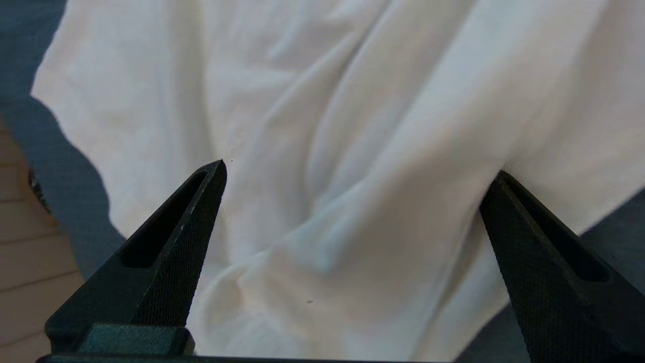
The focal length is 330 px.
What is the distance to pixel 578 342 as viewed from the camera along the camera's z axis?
0.069m

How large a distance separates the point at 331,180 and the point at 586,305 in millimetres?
94

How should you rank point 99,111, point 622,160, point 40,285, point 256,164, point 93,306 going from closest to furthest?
1. point 93,306
2. point 622,160
3. point 256,164
4. point 99,111
5. point 40,285

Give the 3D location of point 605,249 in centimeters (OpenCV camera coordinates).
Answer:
(9.8, 2.2, 11.3)

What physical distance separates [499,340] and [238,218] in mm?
124

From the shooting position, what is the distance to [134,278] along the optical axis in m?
0.074

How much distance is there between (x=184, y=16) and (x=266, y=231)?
0.117 m

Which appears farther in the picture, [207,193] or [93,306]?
[207,193]

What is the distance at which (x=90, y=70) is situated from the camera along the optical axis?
0.679ft

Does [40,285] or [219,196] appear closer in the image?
[219,196]

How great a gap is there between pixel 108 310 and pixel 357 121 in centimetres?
10.3

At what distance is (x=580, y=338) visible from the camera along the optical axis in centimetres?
6.8

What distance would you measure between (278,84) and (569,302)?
12.6 cm

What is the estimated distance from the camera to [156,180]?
18.5 centimetres

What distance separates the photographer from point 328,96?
0.137m

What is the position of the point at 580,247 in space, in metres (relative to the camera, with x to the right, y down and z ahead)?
(0.064, 0.015, 0.081)

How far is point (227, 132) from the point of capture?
0.524ft

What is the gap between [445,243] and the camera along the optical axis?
11.7cm

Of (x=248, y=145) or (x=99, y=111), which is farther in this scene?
(x=99, y=111)

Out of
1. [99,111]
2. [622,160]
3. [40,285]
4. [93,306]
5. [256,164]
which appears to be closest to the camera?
[93,306]

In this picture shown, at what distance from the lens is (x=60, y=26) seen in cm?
21.1

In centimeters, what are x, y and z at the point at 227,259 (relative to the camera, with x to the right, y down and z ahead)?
(-4.8, 3.6, 16.2)
